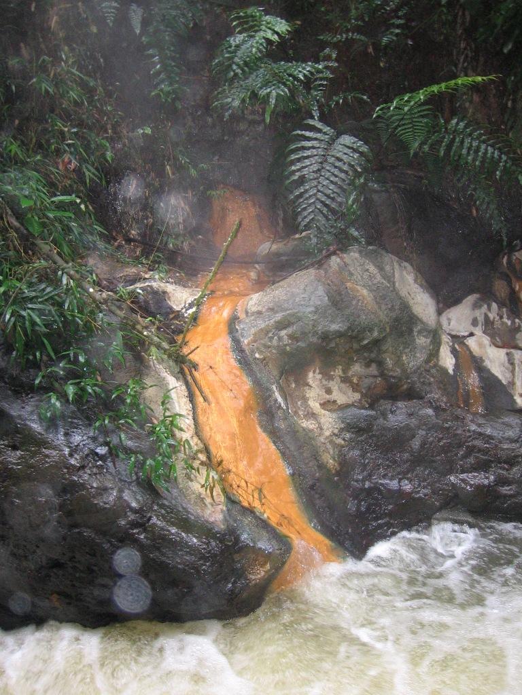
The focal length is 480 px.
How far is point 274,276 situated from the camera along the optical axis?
4465 millimetres

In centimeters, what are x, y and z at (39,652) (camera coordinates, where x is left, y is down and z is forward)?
(120, 166, 260)

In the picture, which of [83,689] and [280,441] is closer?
[83,689]

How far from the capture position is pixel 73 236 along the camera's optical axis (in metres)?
3.47

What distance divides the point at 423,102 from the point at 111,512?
13.5 feet

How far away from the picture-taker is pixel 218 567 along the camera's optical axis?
8.60 ft

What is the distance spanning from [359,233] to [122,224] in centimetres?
207

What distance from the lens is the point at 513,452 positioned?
11.3 feet

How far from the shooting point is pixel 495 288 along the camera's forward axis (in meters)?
4.38

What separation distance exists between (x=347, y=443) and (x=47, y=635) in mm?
2155

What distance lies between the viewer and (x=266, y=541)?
2824mm

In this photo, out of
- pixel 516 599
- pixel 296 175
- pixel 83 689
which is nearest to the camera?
pixel 83 689

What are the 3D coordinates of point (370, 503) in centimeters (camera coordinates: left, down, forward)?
(-76, 109, 333)

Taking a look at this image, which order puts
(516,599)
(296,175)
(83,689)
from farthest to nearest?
1. (296,175)
2. (516,599)
3. (83,689)

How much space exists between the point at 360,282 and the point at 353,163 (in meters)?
0.91

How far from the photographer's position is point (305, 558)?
3014mm

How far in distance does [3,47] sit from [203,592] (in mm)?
4025

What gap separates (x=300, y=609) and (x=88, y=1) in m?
4.72

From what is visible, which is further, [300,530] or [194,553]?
[300,530]

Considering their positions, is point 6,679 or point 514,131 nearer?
point 6,679

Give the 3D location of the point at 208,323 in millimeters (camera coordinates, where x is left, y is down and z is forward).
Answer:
(418, -192, 3803)

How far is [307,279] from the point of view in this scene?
3.63 m

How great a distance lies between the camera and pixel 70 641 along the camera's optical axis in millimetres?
2645
